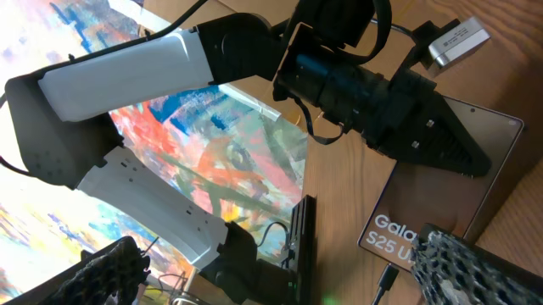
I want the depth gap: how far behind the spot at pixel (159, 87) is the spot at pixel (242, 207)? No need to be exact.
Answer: Estimated 0.95 m.
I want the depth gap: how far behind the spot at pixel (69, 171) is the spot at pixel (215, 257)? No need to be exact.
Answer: Estimated 0.07 m.
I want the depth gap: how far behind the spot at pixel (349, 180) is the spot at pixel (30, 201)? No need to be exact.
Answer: Estimated 1.12 m.
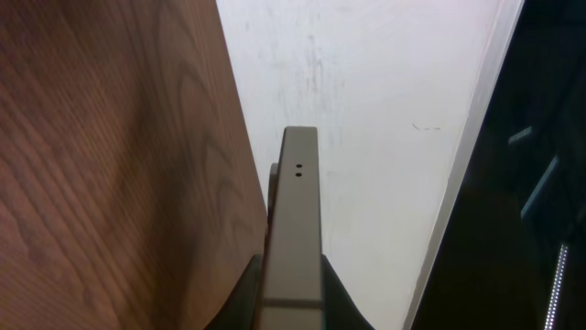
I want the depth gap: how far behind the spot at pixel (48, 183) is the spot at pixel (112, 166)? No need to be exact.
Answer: Estimated 0.05 m.
